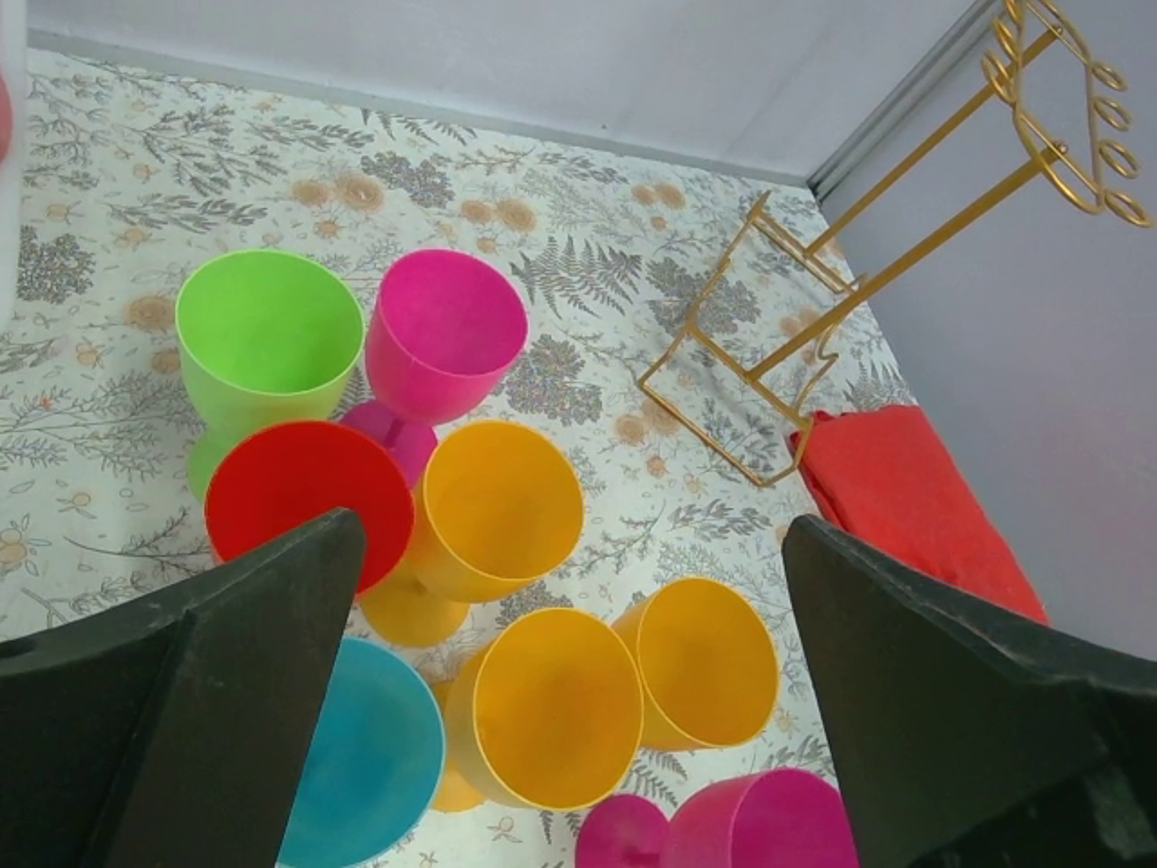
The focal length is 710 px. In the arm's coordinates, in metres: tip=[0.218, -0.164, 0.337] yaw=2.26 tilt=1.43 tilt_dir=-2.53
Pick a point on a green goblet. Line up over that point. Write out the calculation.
Green goblet: pixel (272, 326)
Spot straight below the gripper: (377, 688)
Error right in the image ~ -0.077 m
Error up in the image ~ 0.189 m
Image right, in the arm's axes = (cos(yaw), sin(yaw)) = (cos(2.26), sin(2.26)) = (-0.636, 0.772)
Image up, in the arm's axes = (-sin(yaw), cos(yaw)) = (-0.772, -0.636)
Move = error right * image right + error up * image up = -0.077 * (-0.636, 0.772) + 0.189 * (-0.772, -0.636) = (-0.097, -0.180) m
Target = tip + move = (0.218, -0.164) + (-0.097, -0.180) = (0.121, -0.344) m
Distance to move = sqrt((-0.097)**2 + (-0.180)**2) = 0.204 m
Lined up to begin with (within 0.02 m)? 0.204 >= 0.02, so no
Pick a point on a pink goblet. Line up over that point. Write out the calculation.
Pink goblet: pixel (447, 326)
Spot straight below the gripper: (377, 688)
Error right in the image ~ 0.017 m
Error up in the image ~ 0.222 m
Image right, in the arm's axes = (cos(yaw), sin(yaw)) = (cos(2.26), sin(2.26)) = (-0.636, 0.772)
Image up, in the arm's axes = (-sin(yaw), cos(yaw)) = (-0.772, -0.636)
Move = error right * image right + error up * image up = 0.017 * (-0.636, 0.772) + 0.222 * (-0.772, -0.636) = (-0.182, -0.128) m
Target = tip + move = (0.218, -0.164) + (-0.182, -0.128) = (0.036, -0.292) m
Distance to move = sqrt((-0.182)**2 + (-0.128)**2) = 0.223 m
Lined up to begin with (within 0.02 m)? 0.223 >= 0.02, so no
